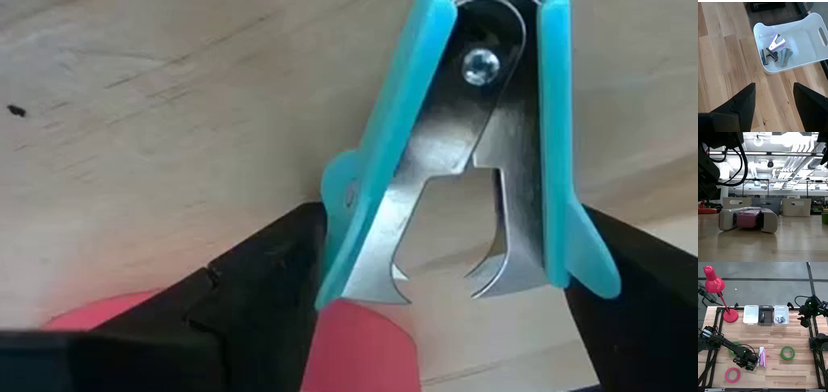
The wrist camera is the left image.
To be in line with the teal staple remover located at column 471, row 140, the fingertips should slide 0.003 m right.
